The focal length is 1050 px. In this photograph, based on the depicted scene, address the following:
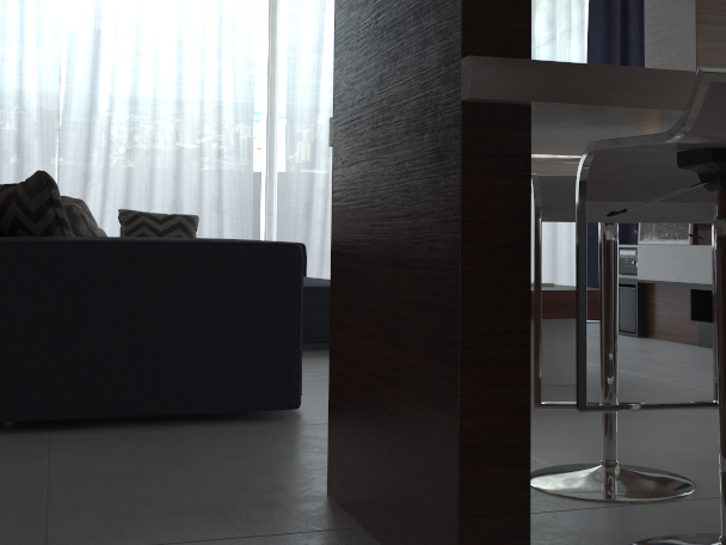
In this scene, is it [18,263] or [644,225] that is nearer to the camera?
[18,263]

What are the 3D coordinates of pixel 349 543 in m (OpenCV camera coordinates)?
(-0.02, 0.45, 1.82)

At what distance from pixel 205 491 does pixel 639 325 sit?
13.0 ft

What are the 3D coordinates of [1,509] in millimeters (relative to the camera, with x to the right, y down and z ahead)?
(-669, 436, 2060)

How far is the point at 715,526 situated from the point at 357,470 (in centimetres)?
65

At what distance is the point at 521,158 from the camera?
1480mm

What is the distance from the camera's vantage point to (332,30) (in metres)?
6.41

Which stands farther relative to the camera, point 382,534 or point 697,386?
point 697,386

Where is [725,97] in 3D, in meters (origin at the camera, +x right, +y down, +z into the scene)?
(0.49, -0.24, 1.39)

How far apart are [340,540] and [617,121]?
84cm

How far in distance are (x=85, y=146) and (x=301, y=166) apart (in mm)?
1256

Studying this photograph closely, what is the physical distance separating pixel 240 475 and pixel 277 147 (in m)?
4.32

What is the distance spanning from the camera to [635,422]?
9.88ft

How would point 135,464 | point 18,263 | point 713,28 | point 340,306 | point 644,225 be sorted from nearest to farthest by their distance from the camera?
1. point 340,306
2. point 135,464
3. point 18,263
4. point 713,28
5. point 644,225

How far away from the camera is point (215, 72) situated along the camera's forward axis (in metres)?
6.27

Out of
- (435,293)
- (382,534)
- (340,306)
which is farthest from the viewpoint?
(340,306)

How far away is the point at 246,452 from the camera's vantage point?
260cm

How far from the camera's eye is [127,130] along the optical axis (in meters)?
6.14

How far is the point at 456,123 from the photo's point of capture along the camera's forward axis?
1.47 m

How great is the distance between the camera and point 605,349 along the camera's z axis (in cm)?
224

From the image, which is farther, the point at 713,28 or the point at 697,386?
the point at 713,28

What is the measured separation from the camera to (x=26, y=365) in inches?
112

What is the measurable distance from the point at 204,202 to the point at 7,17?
4.97 ft
